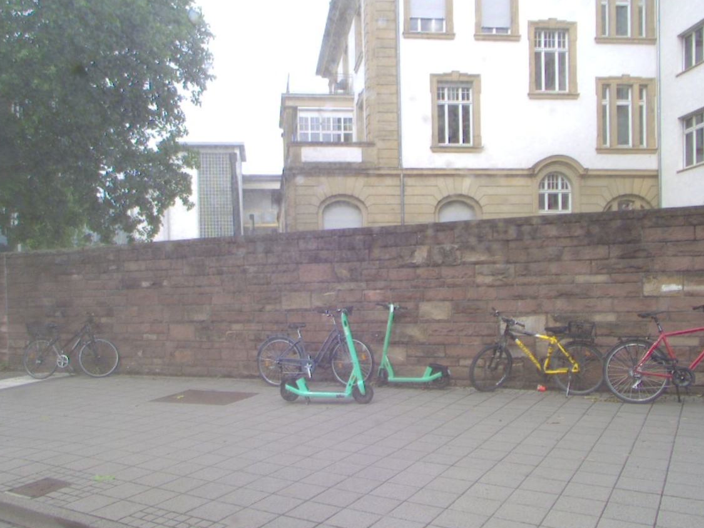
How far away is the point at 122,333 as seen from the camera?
35.5ft

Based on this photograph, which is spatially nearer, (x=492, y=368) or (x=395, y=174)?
(x=492, y=368)

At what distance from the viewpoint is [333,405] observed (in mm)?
7595

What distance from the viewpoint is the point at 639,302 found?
7.87m

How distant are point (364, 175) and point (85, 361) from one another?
595 inches

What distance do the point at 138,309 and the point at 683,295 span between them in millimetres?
8407

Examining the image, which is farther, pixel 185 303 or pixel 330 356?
pixel 185 303

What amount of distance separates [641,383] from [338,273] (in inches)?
169

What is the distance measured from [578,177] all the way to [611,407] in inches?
786

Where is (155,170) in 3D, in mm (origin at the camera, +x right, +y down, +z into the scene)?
(-6471, -2956, 20150)

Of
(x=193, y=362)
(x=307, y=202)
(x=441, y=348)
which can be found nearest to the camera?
(x=441, y=348)

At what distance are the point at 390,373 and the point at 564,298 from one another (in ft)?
8.29

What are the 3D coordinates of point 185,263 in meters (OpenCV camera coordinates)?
(-2.84, 0.00, 10.35)

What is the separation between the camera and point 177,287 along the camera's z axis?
34.1 ft

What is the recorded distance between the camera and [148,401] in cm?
810

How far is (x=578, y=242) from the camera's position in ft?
26.7

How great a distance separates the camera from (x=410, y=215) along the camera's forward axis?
80.4 ft

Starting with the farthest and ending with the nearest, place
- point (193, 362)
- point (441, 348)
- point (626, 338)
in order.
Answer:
point (193, 362) > point (441, 348) > point (626, 338)

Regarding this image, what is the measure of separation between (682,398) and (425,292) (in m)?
3.39

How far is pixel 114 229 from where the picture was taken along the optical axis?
20379 millimetres

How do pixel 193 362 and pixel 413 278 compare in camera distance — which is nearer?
pixel 413 278

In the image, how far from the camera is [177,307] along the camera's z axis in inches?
409

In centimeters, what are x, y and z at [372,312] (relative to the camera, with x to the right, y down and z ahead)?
(30, 70, 910)
